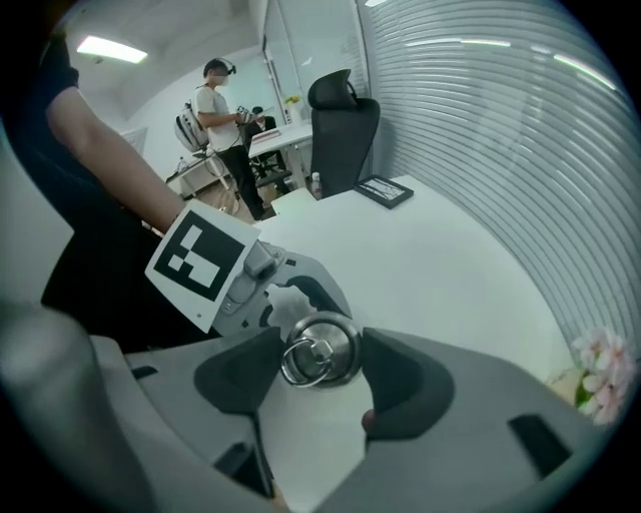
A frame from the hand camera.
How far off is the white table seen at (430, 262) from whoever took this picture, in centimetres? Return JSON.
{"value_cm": 25.8}
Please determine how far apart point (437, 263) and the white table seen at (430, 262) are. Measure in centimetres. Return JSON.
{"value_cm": 1.5}
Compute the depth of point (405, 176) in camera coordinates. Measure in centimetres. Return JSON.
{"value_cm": 45.5}
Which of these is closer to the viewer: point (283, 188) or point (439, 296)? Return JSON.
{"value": "point (439, 296)"}
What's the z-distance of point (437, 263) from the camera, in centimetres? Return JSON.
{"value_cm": 25.4}
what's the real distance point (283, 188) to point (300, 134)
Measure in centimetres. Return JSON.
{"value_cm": 42.1}
